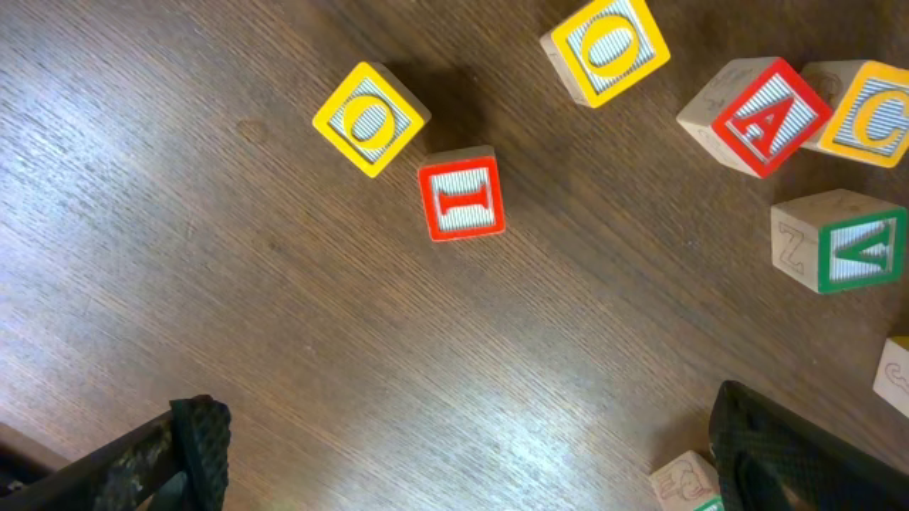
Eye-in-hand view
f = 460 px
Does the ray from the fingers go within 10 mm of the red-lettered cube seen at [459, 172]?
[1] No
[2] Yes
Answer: 1
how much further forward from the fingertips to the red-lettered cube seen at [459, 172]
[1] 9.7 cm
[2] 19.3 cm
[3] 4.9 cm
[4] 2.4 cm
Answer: 1
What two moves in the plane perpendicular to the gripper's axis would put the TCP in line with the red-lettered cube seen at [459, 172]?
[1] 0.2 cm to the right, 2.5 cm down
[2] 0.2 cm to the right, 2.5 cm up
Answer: 2
